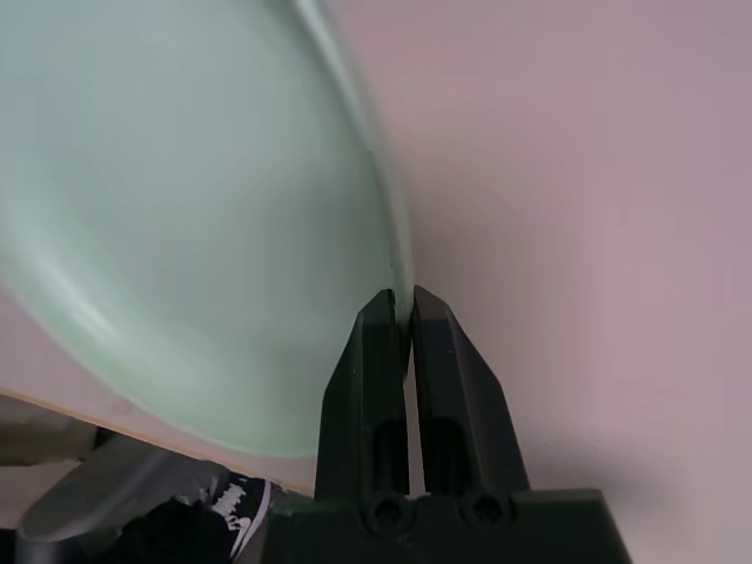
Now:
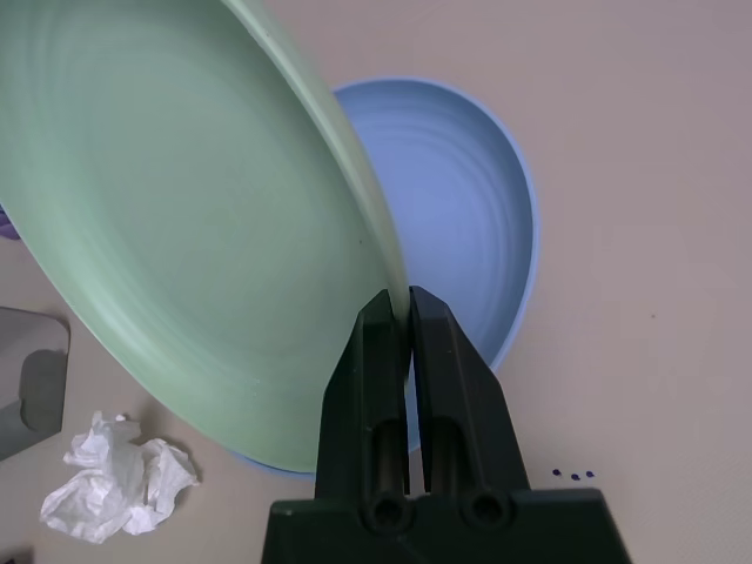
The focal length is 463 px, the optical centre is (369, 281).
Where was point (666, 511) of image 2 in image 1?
out of view
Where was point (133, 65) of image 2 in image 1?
out of view
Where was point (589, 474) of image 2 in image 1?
out of view
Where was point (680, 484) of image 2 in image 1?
out of view
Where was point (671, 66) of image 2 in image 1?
out of view
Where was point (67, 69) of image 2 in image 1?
out of view
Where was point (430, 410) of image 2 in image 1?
on the gripper
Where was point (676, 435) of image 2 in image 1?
out of view
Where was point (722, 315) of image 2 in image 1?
out of view
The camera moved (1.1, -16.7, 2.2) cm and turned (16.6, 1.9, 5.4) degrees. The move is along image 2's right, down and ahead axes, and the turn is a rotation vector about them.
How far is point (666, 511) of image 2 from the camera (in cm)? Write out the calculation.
In image 1: out of view, so can't triangulate
Depth by eye ≈ 15.0 cm
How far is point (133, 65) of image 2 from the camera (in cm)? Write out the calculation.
In image 1: out of view, so can't triangulate
Depth by eye ≈ 13.6 cm
